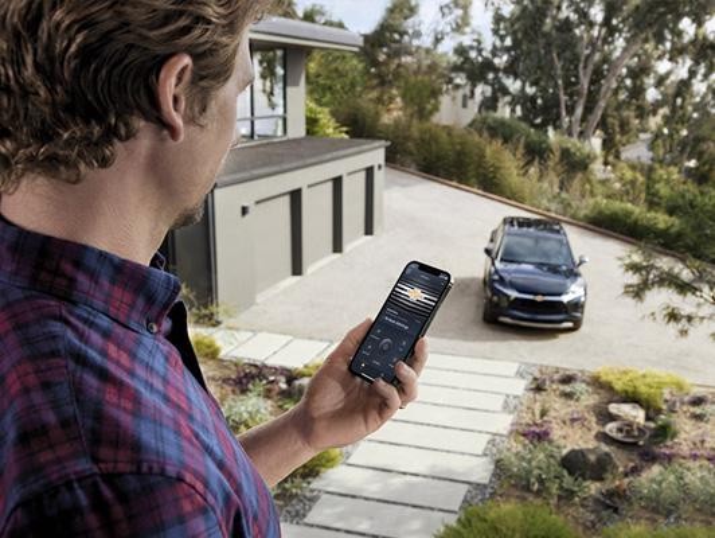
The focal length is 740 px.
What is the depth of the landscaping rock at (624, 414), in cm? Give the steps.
Opposite edges: (606, 407), (646, 415)
Physical size ≈ 34.9 cm
Apparent size = √((646 − 606)² + (415 − 407)²) = 41 px
Depth = focal length × physical size / apparent size = 740 × 34.9 / 41 = 629.9 cm
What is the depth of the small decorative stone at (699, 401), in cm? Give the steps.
Opposite edges: (685, 401), (709, 400)
Physical size ≈ 22.0 cm
Apparent size = √((709 − 685)² + (401 − 400)²) = 24 px
Depth = focal length × physical size / apparent size = 740 × 22.0 / 24 = 678.3 cm
